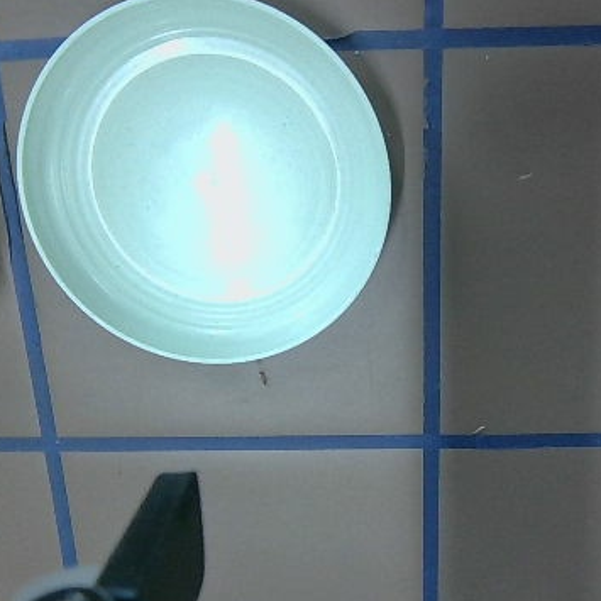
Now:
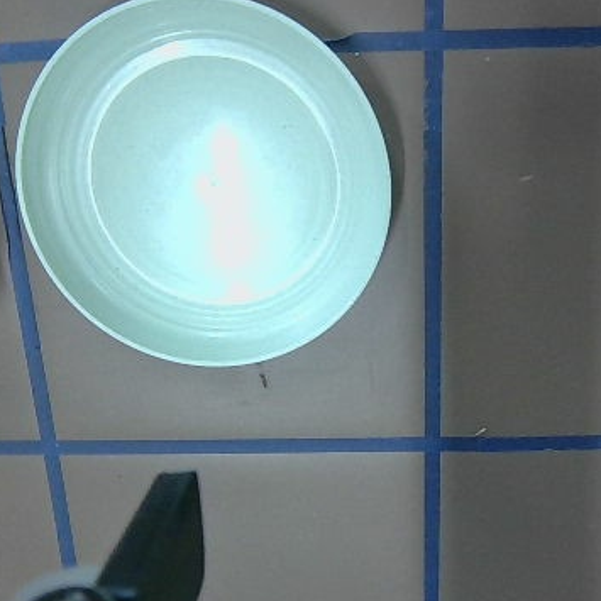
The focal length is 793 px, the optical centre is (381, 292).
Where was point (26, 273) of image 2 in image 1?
[27, 270]
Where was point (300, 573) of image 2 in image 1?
[299, 570]
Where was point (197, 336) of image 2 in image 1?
[197, 333]
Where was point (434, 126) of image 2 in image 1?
[433, 124]
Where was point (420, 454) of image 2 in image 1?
[419, 451]
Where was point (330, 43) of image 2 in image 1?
[331, 41]
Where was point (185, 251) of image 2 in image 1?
[185, 248]
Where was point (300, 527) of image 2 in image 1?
[299, 524]
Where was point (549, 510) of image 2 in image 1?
[548, 507]
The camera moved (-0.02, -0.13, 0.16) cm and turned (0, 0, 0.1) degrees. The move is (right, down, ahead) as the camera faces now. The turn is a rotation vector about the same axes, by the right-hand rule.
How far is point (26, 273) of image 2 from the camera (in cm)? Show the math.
Match in image 1: (27, 270)
Lens distortion: small
With the camera's turn undone = (27, 270) rotated by (0, 0, -0.1) degrees = (27, 271)
Shift in y = 271 - 273 = -2 px, too small to triangulate
Depth ≈ 45.6 cm
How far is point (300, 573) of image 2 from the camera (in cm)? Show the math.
Match in image 1: (299, 570)
Lens distortion: small
With the camera's turn undone = (299, 570) rotated by (0, 0, -0.1) degrees = (299, 570)
Shift in y = 570 - 573 = -3 px, too small to triangulate
Depth ≈ 52.0 cm
